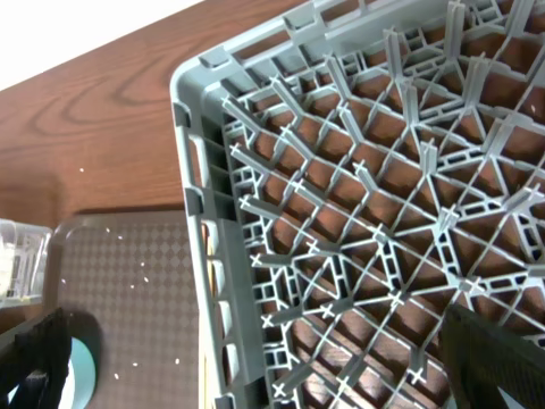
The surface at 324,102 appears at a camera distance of 41.0 cm.
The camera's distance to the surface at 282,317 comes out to 33.6 cm.
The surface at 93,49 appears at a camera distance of 59.5 cm.
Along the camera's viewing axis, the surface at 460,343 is 7.8 cm out.
